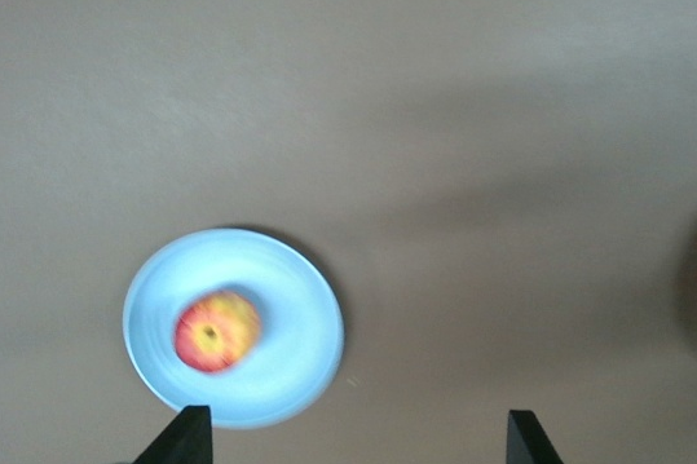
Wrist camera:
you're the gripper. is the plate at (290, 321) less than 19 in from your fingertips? Yes.
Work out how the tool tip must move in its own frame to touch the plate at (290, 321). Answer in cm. Left 9.0 cm, down 3.6 cm, forward 32.5 cm.
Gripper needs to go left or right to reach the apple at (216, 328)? Left.
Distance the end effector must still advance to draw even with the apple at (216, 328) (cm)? Approximately 26.2 cm.
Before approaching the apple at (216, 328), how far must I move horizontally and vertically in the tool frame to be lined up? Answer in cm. Left 14.0 cm, down 2.8 cm.
